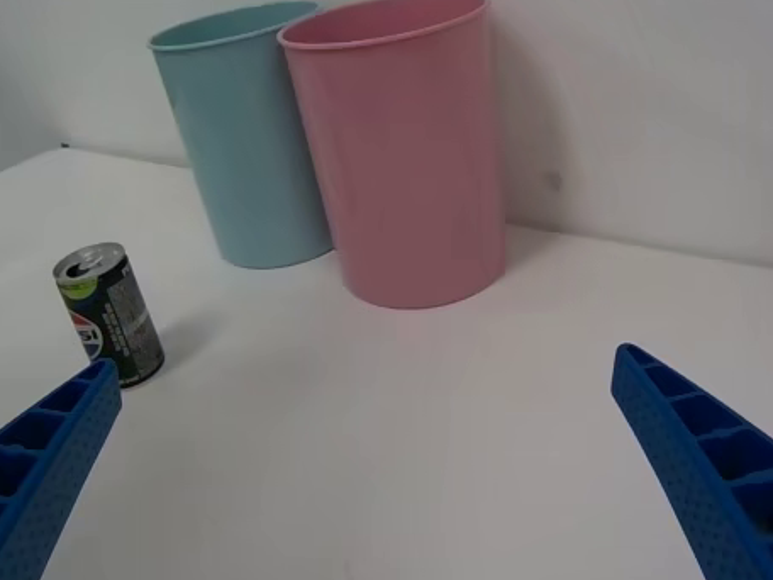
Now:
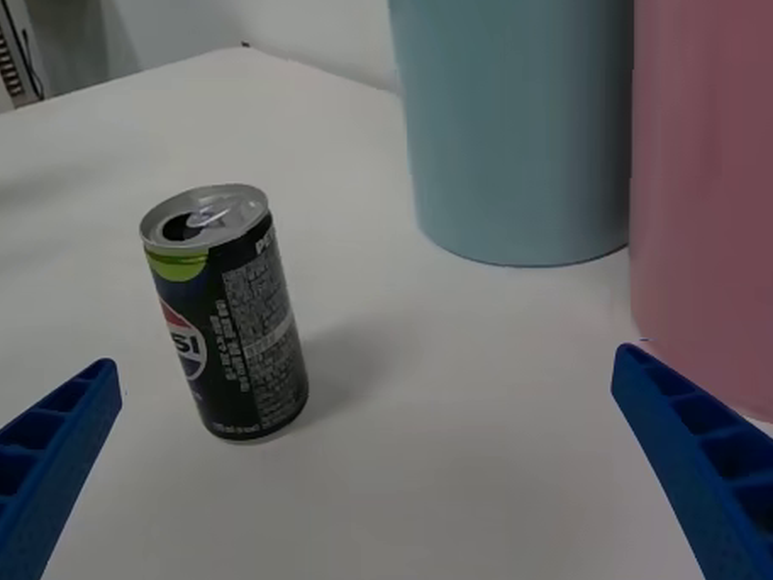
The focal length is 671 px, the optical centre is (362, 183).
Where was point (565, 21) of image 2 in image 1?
[274, 124]
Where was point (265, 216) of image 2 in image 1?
[124, 256]
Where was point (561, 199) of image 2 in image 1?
[296, 221]
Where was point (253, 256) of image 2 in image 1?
[121, 277]
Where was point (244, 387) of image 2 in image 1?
[126, 353]
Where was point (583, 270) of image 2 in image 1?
[318, 260]
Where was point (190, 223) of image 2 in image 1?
[81, 267]
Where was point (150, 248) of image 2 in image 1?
[61, 283]
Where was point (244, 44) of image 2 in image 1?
[65, 145]
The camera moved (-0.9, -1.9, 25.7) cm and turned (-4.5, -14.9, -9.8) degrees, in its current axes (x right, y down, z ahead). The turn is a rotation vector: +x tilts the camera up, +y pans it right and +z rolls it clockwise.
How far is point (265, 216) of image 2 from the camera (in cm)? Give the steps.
Same point in image 1: (124, 256)
Lens distortion: small
Corrected for the turn = (124, 256) rotated by (4.5, 14.9, 9.8) degrees = (304, 176)
Disparity in y = 176 - 216 = -40 px
Pixels from centre = 176 - 183 = -7 px
Depth = (focal length × move down - pixels from centre × move ahead) / disparity = (671 × (-1.9) - (-7) × 25.7) / (-40) = (-1274.9 - (-179.9)) / (-40) = -1095 / (-40) = 27.4 cm
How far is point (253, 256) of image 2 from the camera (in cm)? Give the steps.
Same point in image 1: (121, 277)
Lens distortion: small
Corrected for the turn = (121, 277) rotated by (4.5, 14.9, 9.8) degrees = (298, 195)
Disparity in y = 195 - 256 = -61 px
Pixels from centre = 195 - 183 = 12 px
Depth = (focal length × move down - pixels from centre × move ahead) / disparity = (671 × (-1.9) - 12 × 25.7) / (-61) = (-1274.9 - 308.4) / (-61) = -1583.3 / (-61) = 26.0 cm
